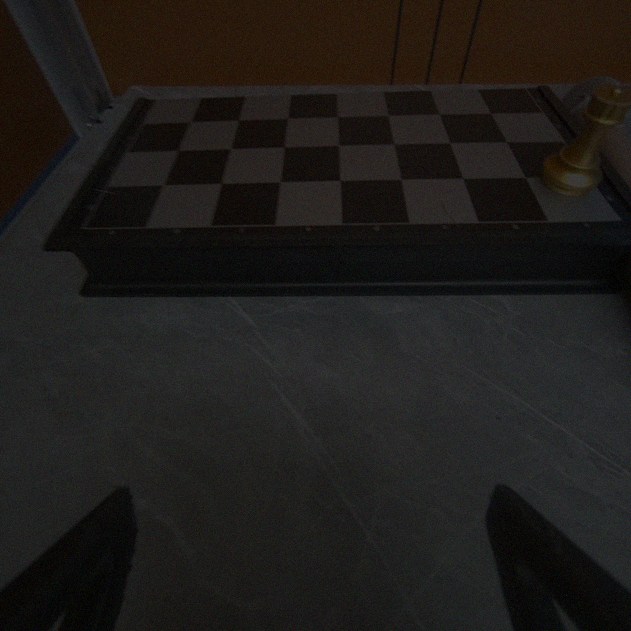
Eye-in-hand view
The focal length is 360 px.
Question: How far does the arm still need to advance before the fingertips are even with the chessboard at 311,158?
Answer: 7.2 inches.

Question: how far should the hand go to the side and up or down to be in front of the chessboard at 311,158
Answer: Right by 0.1 inches, then up by 2.4 inches.

